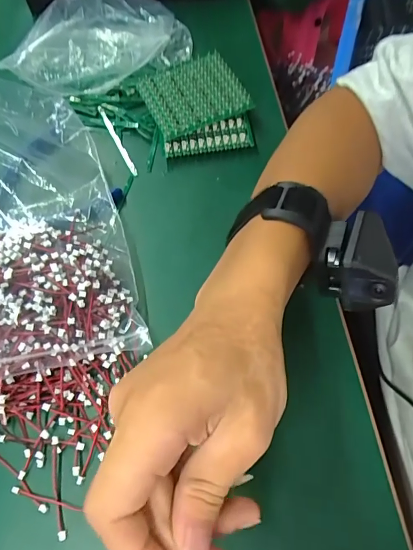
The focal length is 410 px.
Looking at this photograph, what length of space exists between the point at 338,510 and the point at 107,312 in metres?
0.190

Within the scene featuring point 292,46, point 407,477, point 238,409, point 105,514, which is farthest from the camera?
point 292,46

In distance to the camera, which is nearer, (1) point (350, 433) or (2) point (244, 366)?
(2) point (244, 366)

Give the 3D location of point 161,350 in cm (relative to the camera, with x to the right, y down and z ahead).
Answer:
(-2.0, 3.3, 18.0)

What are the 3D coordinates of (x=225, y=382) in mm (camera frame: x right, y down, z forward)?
(8, 43, 165)

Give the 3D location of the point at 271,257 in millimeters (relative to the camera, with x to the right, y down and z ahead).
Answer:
(33, -9, 205)

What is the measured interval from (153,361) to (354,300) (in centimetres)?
11.9

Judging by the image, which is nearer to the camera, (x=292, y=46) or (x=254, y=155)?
(x=254, y=155)

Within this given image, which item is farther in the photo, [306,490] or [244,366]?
[306,490]

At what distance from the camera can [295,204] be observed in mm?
228

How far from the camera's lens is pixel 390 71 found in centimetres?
27.6

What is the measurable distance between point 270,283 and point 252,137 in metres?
0.210

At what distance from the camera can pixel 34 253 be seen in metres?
0.281

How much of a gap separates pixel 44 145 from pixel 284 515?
32.1cm

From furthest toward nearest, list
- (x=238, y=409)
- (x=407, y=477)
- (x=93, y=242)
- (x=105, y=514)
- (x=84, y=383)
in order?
(x=407, y=477) → (x=93, y=242) → (x=84, y=383) → (x=238, y=409) → (x=105, y=514)

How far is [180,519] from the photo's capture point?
164mm

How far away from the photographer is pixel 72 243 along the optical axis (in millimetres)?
294

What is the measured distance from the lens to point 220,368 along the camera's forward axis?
166 mm

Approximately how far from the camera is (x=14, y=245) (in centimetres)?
27.8

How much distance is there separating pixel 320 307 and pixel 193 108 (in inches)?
8.62

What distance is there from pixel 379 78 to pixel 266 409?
245 mm

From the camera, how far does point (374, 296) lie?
8.65 inches

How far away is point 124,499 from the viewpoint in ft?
0.485
